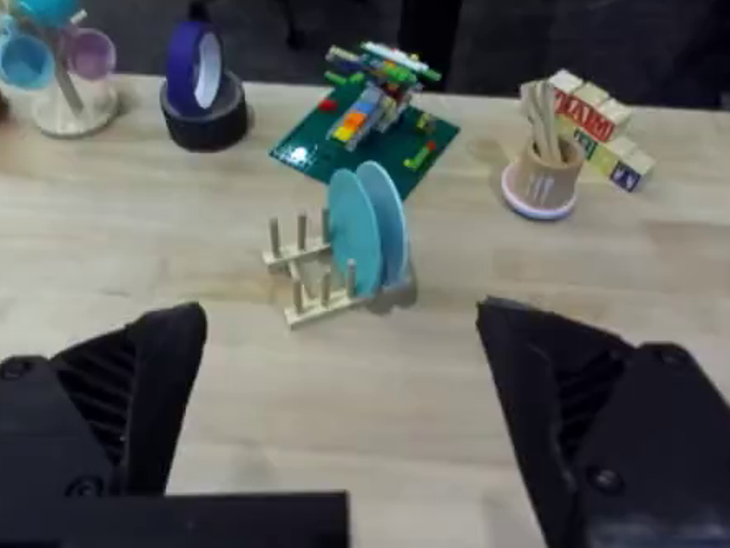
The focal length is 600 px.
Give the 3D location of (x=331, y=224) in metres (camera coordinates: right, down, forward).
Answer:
(-0.033, -0.048, 0.579)

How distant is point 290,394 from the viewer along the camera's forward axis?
52.1cm

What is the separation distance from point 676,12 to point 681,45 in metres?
0.207

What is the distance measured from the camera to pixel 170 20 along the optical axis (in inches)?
87.02

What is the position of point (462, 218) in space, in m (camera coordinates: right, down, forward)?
(0.102, -0.059, 0.637)

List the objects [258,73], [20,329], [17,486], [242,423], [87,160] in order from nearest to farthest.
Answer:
[17,486] → [242,423] → [20,329] → [87,160] → [258,73]

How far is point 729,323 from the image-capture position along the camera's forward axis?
1.913 feet

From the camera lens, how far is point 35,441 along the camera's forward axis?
0.118m

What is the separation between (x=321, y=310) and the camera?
21.69 inches

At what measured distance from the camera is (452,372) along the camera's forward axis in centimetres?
54.0

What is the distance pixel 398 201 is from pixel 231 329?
0.646 feet

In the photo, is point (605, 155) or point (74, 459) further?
point (605, 155)

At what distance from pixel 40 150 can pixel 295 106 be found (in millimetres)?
294

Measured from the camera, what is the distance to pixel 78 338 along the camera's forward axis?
1.762 ft

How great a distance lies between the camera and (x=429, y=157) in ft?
2.217

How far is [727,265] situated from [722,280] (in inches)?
0.80

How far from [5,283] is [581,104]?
24.36 inches

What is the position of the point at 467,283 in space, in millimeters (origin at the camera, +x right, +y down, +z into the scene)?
(100, 10, 592)

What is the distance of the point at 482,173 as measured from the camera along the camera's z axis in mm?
673

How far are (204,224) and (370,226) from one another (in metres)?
0.213

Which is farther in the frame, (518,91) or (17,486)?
(518,91)

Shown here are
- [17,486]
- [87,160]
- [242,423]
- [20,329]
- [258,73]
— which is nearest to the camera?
[17,486]

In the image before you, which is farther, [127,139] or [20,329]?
[127,139]
